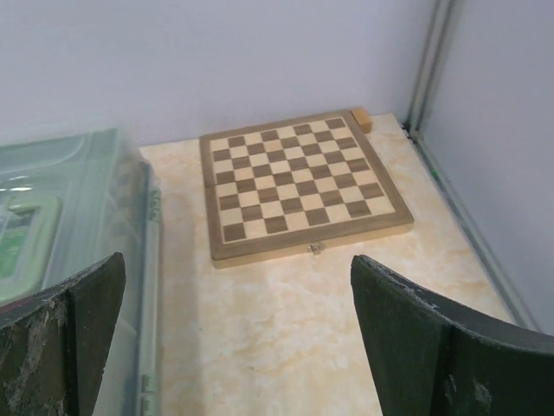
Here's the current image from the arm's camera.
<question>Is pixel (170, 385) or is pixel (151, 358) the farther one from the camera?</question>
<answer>Pixel (170, 385)</answer>
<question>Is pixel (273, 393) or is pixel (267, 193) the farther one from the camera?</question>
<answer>Pixel (267, 193)</answer>
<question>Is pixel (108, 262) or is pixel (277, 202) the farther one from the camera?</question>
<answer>Pixel (277, 202)</answer>
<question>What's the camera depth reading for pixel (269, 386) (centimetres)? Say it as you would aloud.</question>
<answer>Forty-two centimetres</answer>
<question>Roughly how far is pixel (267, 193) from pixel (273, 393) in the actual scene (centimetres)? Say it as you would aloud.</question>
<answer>Twenty-nine centimetres</answer>
